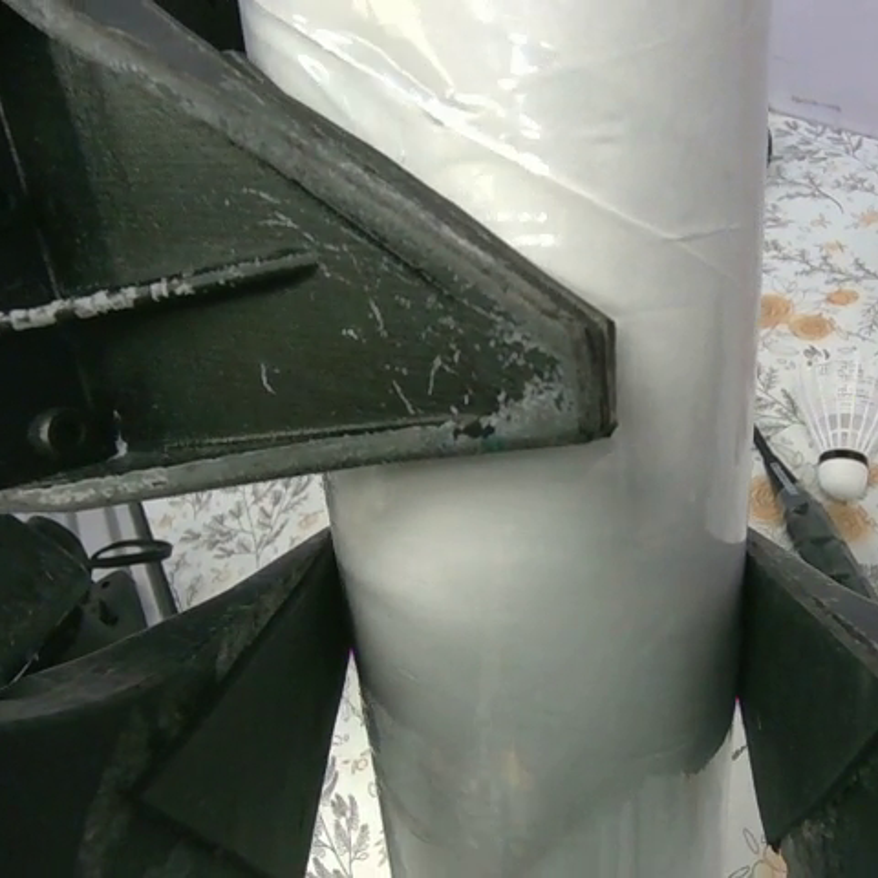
To close the horizontal gap between the white shuttlecock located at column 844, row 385 and the gripper by moving only the white shuttlecock, should it be shifted left or right?
(A) right (B) left
=> (B) left
If the robot pushed the white tube sideways toward the white shuttlecock, would it push to the left or right, as seen by the camera?
(A) left (B) right
=> (B) right
Would the white tube take up more of the picture if it were relocated to the white shuttlecock's position?
(A) yes (B) no
=> (B) no
If someone denied that the white shuttlecock is farther from the camera than the white tube, would they be right or wrong?
(A) wrong (B) right
=> (A) wrong
